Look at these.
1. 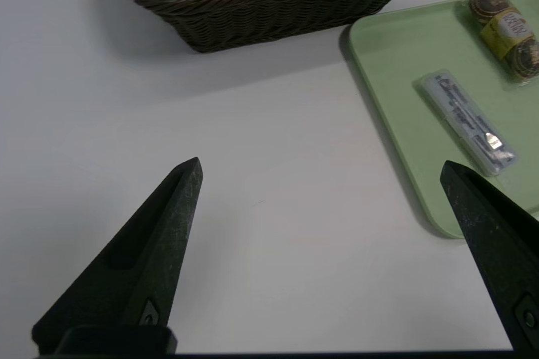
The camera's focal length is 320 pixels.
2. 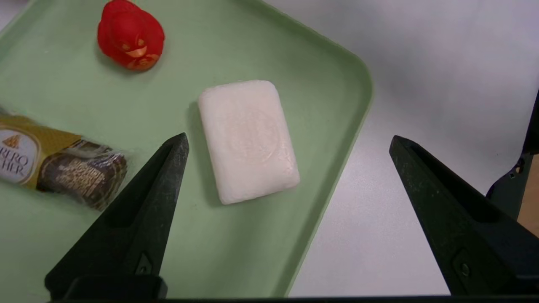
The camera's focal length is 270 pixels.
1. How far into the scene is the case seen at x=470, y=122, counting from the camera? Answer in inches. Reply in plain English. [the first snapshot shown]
13.1 inches, roughly.
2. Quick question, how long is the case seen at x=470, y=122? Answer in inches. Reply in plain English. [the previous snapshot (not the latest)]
My estimate is 4.9 inches.
